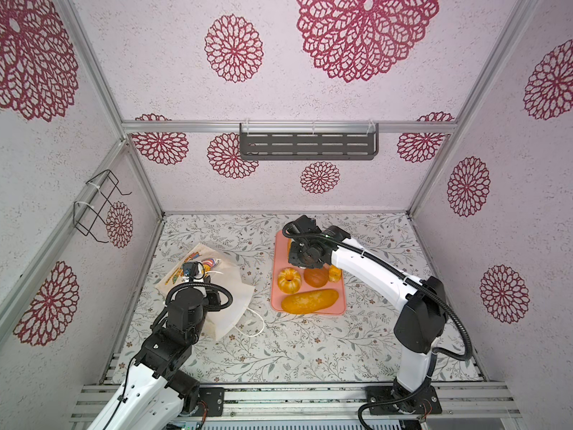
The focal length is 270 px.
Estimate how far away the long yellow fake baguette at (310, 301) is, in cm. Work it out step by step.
Edge pixels: (282, 308), (339, 294)
Real size ≈ 20.7 cm
Size in pixels = √((339 − 282)² + (308 − 294)²) = 59 px
Depth = focal length × real size / size in pixels = 270 × 20.7 / 59 = 94.7 cm
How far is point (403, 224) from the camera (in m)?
1.203
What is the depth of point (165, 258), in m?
1.085
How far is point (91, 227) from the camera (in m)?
0.751
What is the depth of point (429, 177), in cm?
111.1
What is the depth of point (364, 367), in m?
0.823
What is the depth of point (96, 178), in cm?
82.0
